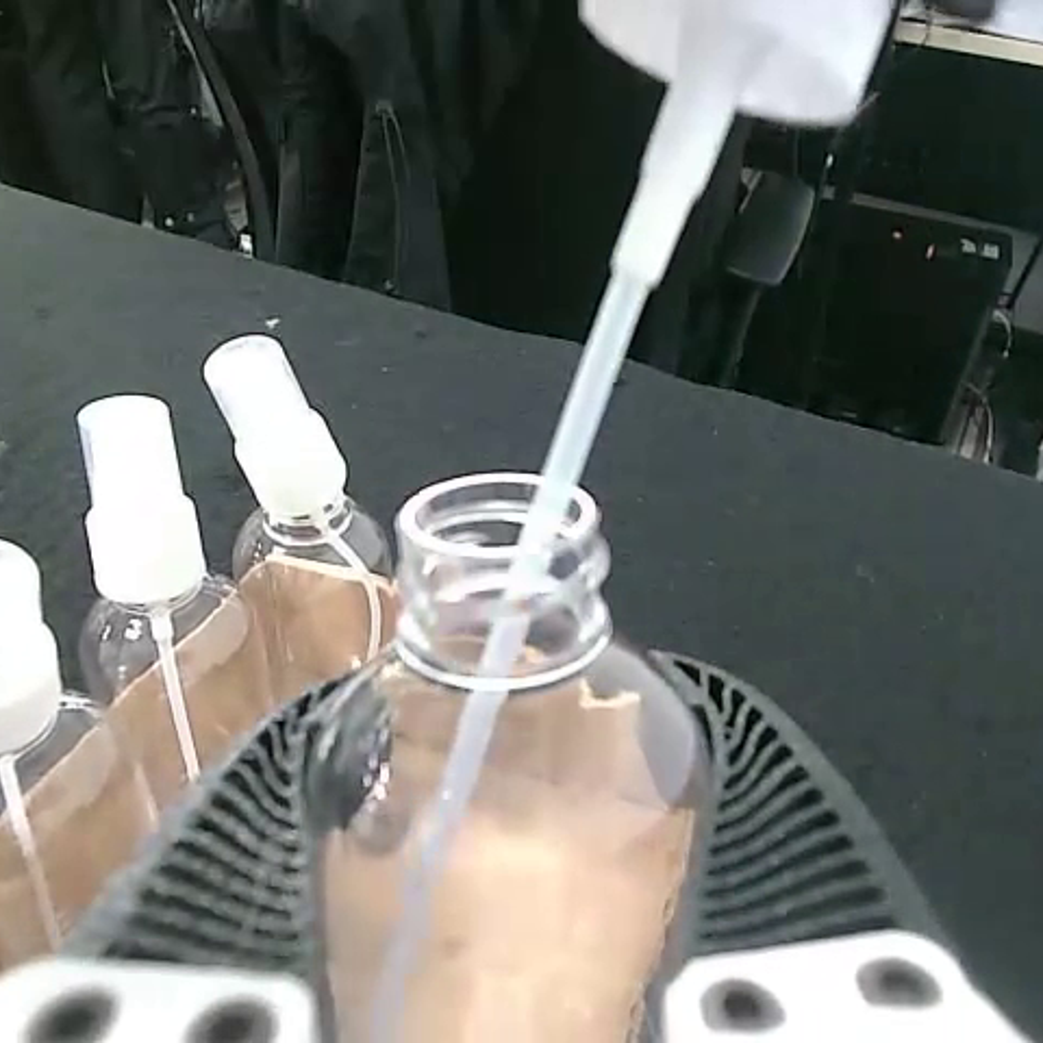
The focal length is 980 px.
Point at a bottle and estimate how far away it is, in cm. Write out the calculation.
Position in the image: (513, 913)
Edge pixels: (313, 759), (706, 755)
Apparent size = √((706 - 313)² + (759 - 755)²) = 393 px
Actual size ≈ 4.2 cm
Depth = focal length · actual size / apparent size = 980 · 4.2 / 393 = 10.5 cm
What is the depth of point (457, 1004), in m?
0.103
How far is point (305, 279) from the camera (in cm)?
50.8
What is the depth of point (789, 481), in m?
0.412
